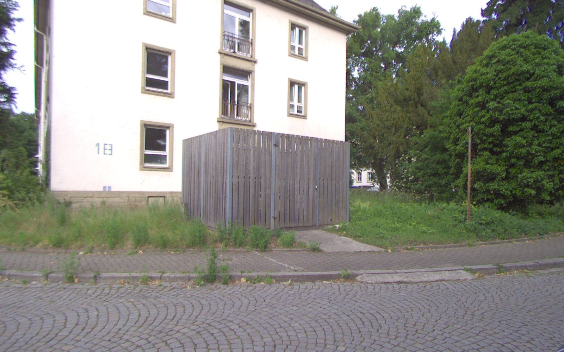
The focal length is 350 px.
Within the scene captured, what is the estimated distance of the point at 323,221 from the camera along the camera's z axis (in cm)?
1003

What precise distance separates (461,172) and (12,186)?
17.3 meters

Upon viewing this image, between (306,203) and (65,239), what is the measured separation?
5.80m

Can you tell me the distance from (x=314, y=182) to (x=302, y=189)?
1.55ft

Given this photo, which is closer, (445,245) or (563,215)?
(445,245)

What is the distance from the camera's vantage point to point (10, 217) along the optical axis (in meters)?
9.86

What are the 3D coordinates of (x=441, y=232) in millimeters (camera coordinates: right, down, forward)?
(4021, 1381, 8780)

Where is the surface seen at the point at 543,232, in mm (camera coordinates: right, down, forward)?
(7695, 1613, 10246)

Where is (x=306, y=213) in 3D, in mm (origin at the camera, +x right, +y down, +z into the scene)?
(669, 994, 9648)

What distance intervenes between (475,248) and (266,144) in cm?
553

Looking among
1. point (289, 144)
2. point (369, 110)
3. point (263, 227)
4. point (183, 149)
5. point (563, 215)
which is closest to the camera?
point (263, 227)

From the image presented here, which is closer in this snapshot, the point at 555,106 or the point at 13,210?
the point at 13,210

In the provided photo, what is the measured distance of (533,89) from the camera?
12.0 meters

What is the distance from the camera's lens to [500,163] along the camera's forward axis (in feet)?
40.2

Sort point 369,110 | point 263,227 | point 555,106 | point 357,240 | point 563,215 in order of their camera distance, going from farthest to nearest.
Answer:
1. point 369,110
2. point 563,215
3. point 555,106
4. point 357,240
5. point 263,227

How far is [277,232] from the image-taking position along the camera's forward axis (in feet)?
27.5

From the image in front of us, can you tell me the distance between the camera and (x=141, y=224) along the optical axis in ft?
24.6

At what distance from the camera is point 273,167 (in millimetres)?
9045

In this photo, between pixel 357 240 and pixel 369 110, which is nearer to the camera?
pixel 357 240

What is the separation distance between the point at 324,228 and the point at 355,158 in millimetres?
25604

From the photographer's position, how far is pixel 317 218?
9893mm

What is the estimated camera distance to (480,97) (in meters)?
12.8

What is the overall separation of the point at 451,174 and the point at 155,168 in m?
15.0
